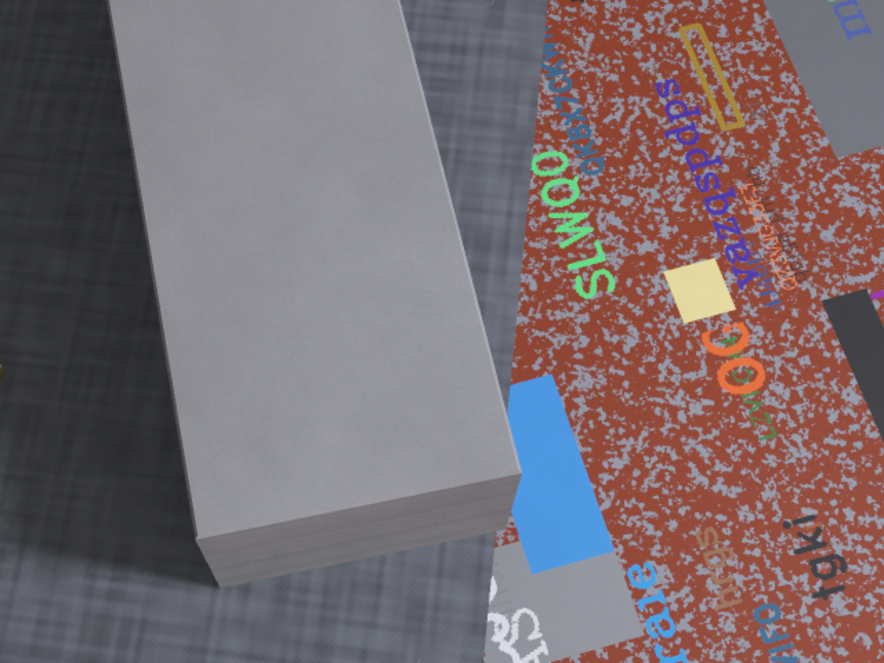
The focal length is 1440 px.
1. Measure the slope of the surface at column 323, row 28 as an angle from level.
approx. 0°
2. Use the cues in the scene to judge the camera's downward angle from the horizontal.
approx. 68°
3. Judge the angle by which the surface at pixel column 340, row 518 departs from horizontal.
approx. 90°
